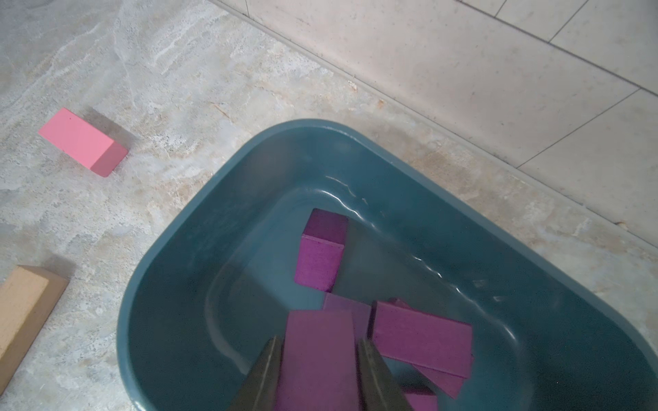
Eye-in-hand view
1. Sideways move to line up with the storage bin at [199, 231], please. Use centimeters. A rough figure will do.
7 left
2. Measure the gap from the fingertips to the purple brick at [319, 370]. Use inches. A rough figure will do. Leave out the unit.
1
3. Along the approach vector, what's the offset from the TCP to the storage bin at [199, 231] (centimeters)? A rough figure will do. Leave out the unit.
5
